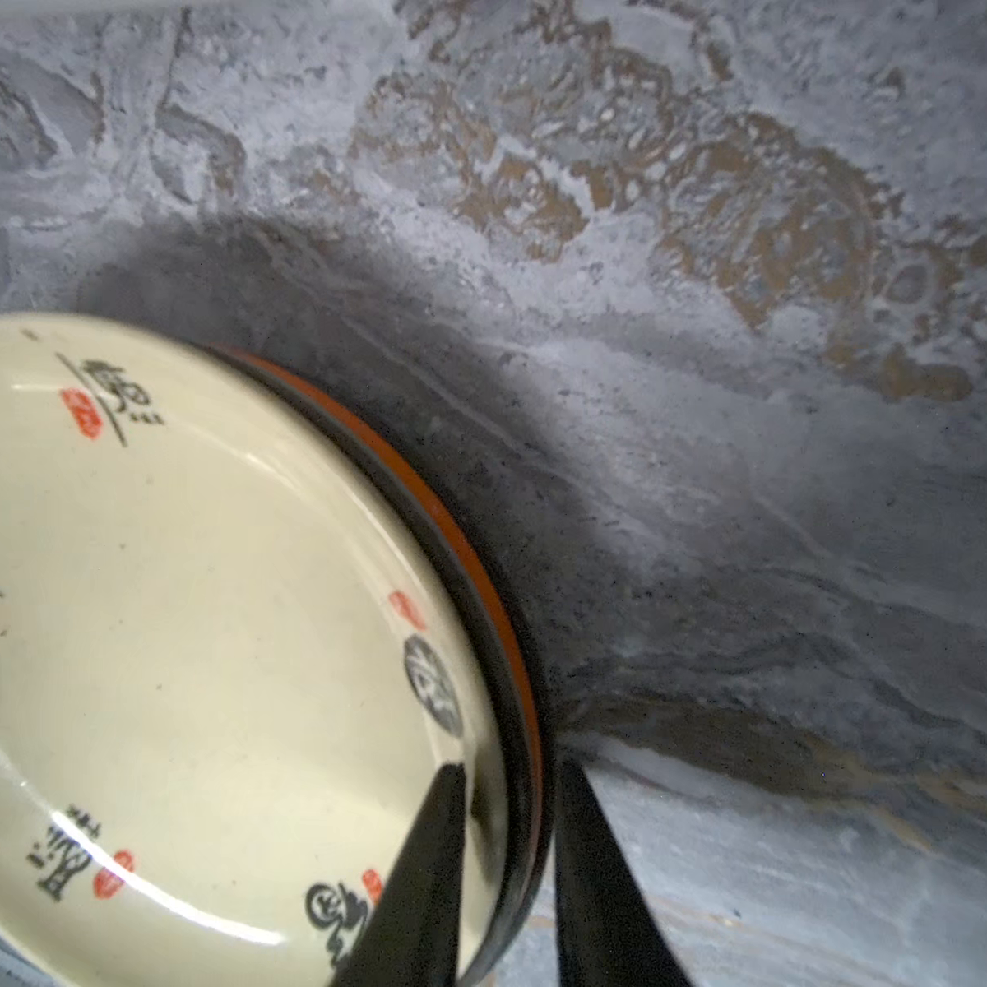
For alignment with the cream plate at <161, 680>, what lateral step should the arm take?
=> Measured sideways from the fingers, the position of the cream plate at <161, 680> is 0.081 m left.
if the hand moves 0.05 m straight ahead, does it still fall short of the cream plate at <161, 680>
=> No
